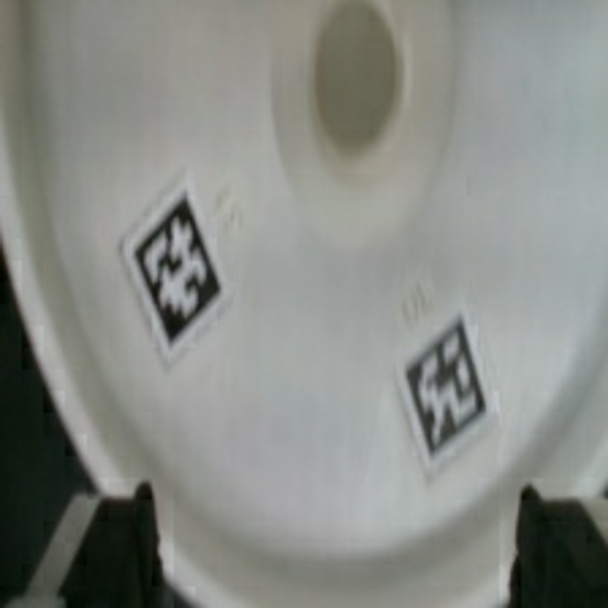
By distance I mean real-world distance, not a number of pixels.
From the spot at (574, 207) to the spot at (479, 348) it is 38 mm.
The depth of the spot at (503, 329) is 138 mm.
Looking through the camera, the spot at (574, 207) is about 134 mm away.
